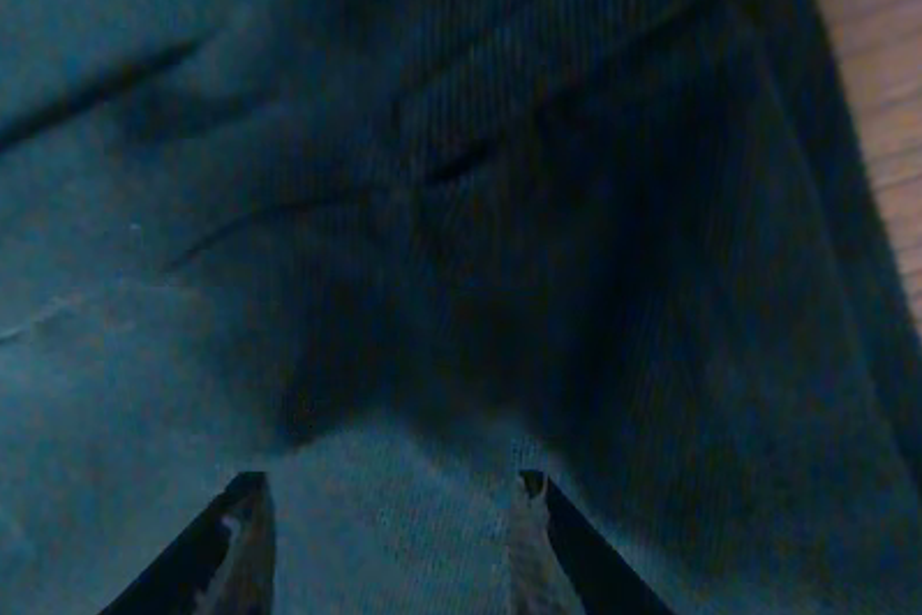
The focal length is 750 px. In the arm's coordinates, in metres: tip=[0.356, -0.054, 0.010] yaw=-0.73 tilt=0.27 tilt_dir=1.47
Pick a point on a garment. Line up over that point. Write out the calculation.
Garment: pixel (454, 243)
Going straight down, the gripper lands at: (414, 454)
Offset right in the picture ≈ 0.005 m
Offset up in the picture ≈ 0.033 m
Picture right, in the arm's axes = (cos(yaw), sin(yaw)) = (cos(-0.73), sin(-0.73)) = (0.745, -0.667)
Picture up, in the arm's axes = (-sin(yaw), cos(yaw)) = (0.667, 0.745)
Move = offset right × picture right + offset up × picture up = 0.005 × (0.745, -0.667) + 0.033 × (0.667, 0.745) = (0.026, 0.021) m
Goal = tip + move = (0.356, -0.054) + (0.026, 0.021) = (0.382, -0.033) m
Length of the move = √(0.026² + 0.021²) = 0.033 m
Lined up to begin with (within 0.02 m)? 0.033 ≥ 0.02, so no
